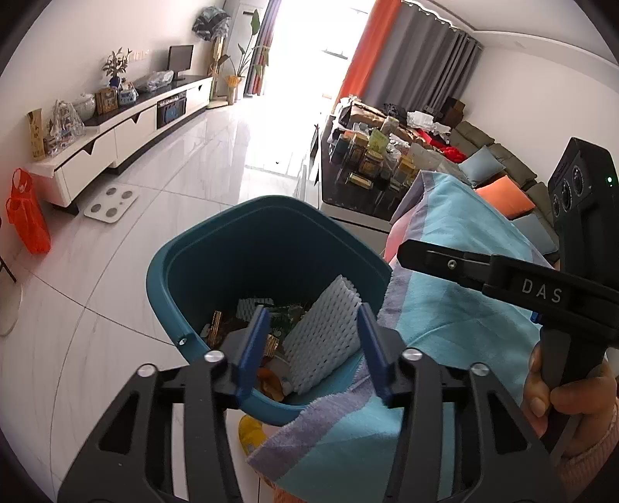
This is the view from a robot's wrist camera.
* **sensor-to-white TV cabinet distance:** 105.1 centimetres.
* **estimated depth of the cluttered dark coffee table:** 87.5 centimetres.
* **nearer to lens (the turquoise cloth located at [445, 316] / the point at [355, 64]):** The turquoise cloth located at [445, 316].
* **distance camera to the teal trash bin located at [217, 248]:** 23.0 centimetres.
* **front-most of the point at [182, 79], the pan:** Not in this picture.
* **range to the point at [128, 274]:** 76.0 centimetres.
* **deeper of the point at [123, 198] and the point at [413, 109]:** The point at [413, 109].
